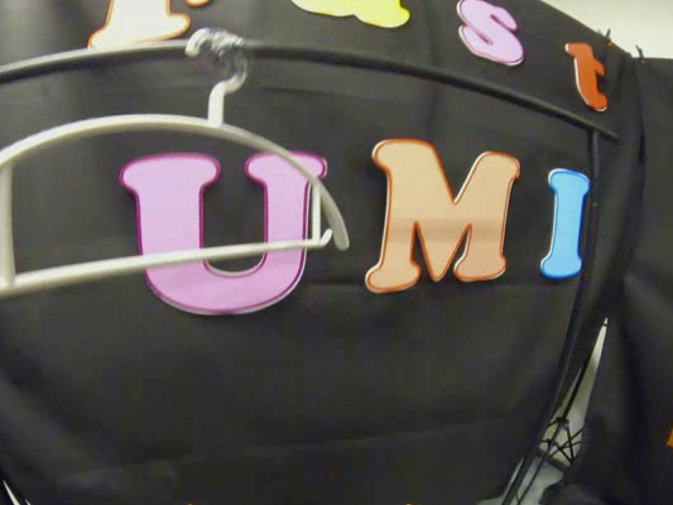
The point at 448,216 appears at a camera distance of sixty-nine centimetres.
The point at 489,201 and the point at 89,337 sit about seventy-four centimetres from each other.
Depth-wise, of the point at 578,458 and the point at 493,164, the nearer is the point at 493,164.
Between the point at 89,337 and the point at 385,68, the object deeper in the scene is the point at 89,337.
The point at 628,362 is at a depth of ninety-seven centimetres.
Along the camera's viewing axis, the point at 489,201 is seventy-two centimetres out.
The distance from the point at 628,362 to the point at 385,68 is one hundred twenty-one centimetres.
